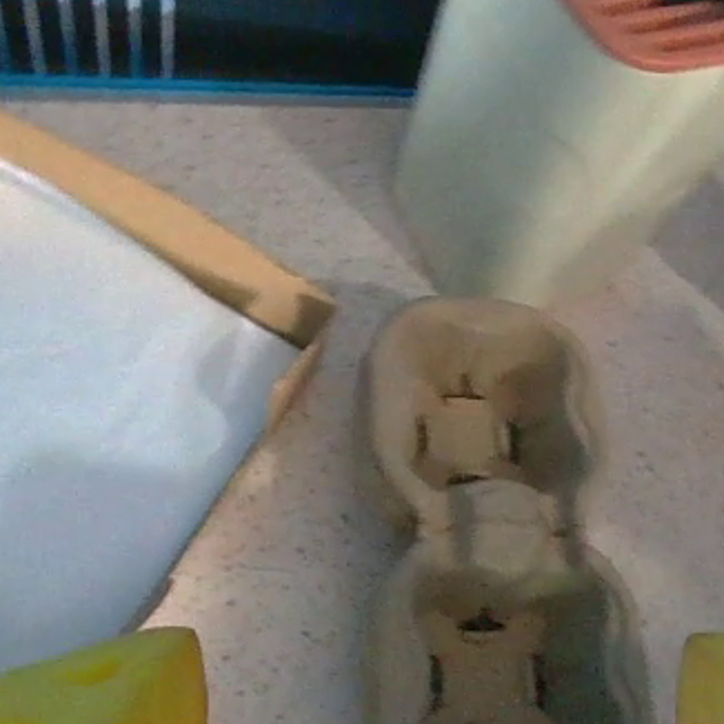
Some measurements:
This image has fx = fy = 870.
Prompt: If y counts upward from the bottom of the image, does max(y of the knife block seen at (x=594, y=96), y of the pulp cup carrier seen at (x=491, y=576)) equal the y of the knife block seen at (x=594, y=96)?
Response: yes

Prompt: Reading the photo as a north-up map, which of the pulp cup carrier seen at (x=491, y=576) or the knife block seen at (x=594, y=96) would you reach first when walking in from its northern edge?
Response: the knife block

Prompt: To find the knife block seen at (x=594, y=96) in a copy of this photo flipped top-to-bottom, should you look on the right or left?
Response: right

Prompt: Should a rope on the pulp cup carrier seen at (x=491, y=576) be pulled leftwards to centre it in the frame?
Response: yes

